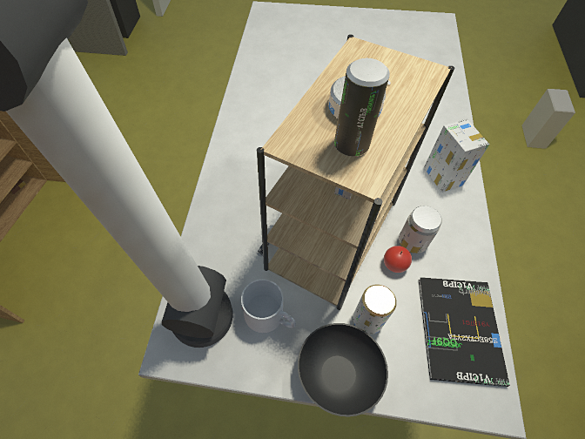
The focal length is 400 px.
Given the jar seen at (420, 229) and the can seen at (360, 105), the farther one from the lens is the jar.
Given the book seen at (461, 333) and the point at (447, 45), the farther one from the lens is the point at (447, 45).
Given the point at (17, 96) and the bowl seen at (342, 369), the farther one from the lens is the bowl seen at (342, 369).
